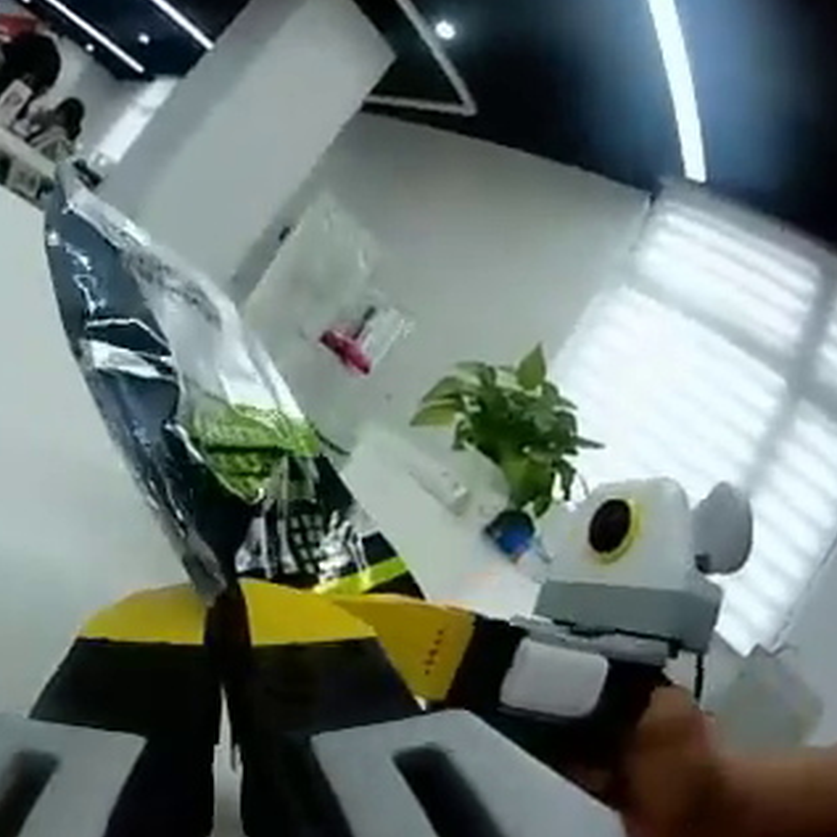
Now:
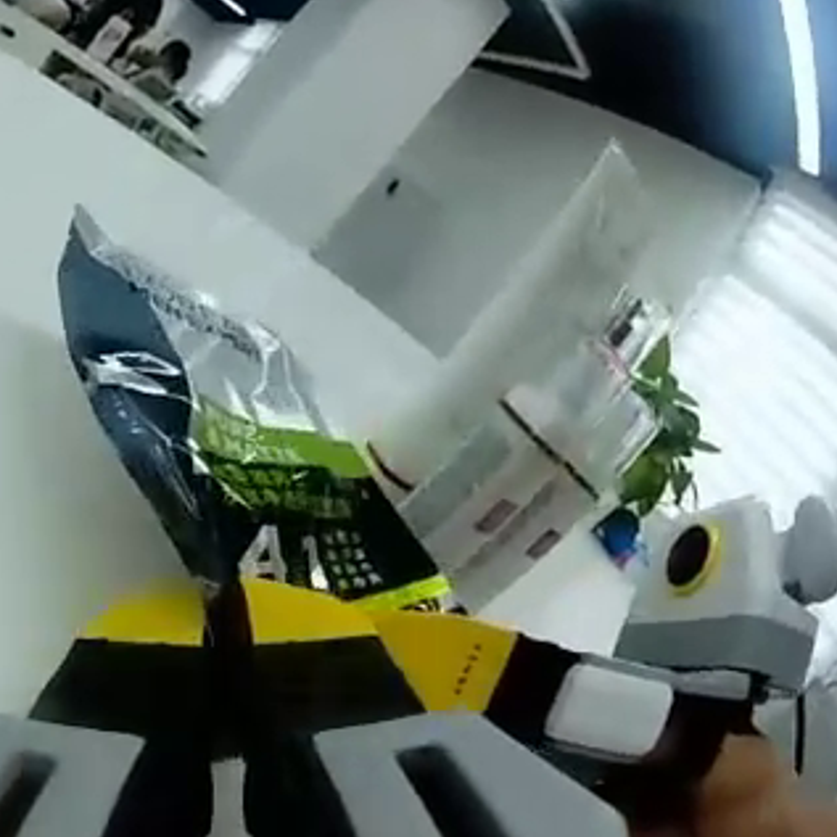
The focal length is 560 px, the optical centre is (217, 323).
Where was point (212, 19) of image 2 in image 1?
[113, 77]
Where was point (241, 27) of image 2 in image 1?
[140, 84]
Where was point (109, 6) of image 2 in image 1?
[10, 69]
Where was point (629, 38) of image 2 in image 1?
[512, 72]
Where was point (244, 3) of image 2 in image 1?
[142, 60]
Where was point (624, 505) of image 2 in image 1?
[515, 506]
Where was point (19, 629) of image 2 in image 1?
out of view
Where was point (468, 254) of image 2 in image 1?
[363, 292]
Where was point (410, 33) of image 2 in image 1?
[297, 83]
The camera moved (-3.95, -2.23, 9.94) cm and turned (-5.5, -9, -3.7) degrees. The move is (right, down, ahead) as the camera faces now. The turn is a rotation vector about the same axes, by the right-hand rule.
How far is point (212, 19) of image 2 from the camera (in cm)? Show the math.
In image 1: (113, 77)
Lens distortion: too large to triangulate
Depth ~ 462.1 cm
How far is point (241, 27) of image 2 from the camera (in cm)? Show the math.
In image 1: (140, 84)
Lens distortion: too large to triangulate
Depth ~ 455.3 cm
